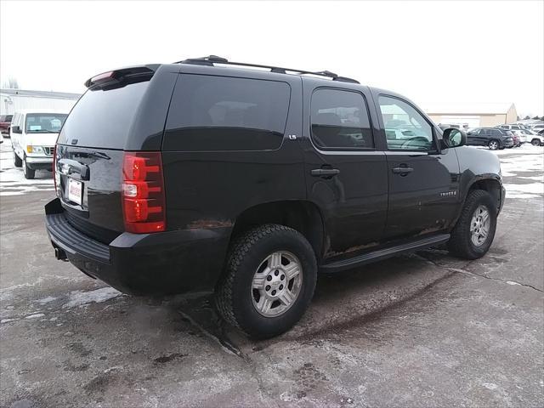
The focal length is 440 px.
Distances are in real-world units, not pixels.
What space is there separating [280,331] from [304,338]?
0.19 m

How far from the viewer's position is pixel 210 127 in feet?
9.45

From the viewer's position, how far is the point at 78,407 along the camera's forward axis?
2.52 m

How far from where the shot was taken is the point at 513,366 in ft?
9.82

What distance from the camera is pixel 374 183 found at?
382 centimetres

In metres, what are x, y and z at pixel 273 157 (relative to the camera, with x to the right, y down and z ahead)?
(0.01, -0.33, 3.13)

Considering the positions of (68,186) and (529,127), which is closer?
(68,186)

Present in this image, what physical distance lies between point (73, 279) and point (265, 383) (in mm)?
2747

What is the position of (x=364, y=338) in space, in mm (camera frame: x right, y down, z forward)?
(707, 1032, 3361)

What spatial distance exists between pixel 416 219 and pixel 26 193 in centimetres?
927

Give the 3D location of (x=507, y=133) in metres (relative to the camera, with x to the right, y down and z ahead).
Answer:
(18.50, -5.57, 34.41)

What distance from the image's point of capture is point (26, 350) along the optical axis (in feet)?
10.3

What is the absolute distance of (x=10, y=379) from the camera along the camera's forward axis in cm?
279

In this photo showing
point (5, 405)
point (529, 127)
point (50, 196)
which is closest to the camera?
point (5, 405)

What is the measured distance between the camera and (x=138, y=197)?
8.66ft

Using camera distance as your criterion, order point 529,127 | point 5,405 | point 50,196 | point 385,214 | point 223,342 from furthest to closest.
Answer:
1. point 529,127
2. point 50,196
3. point 385,214
4. point 223,342
5. point 5,405

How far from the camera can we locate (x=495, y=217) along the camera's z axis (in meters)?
5.43

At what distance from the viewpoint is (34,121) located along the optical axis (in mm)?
12859

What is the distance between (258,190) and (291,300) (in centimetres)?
93

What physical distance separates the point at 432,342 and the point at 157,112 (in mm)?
2575

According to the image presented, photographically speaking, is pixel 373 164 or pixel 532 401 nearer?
pixel 532 401

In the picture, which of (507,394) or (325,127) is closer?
(507,394)

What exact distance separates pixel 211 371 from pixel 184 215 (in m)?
1.05
